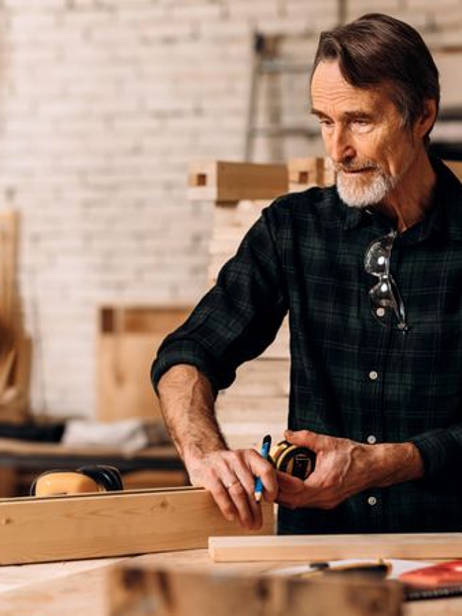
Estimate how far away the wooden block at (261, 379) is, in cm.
384.2
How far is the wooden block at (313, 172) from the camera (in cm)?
398.0
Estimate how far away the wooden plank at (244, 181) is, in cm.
401.2
